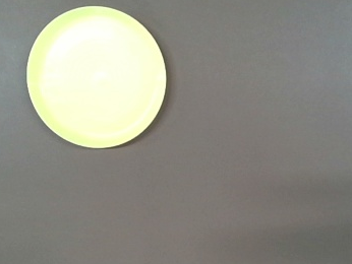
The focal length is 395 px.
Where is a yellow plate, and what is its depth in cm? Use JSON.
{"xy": [95, 76], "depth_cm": 52.9}
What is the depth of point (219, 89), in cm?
54.0
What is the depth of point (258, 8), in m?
0.522
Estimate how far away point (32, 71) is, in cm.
51.9
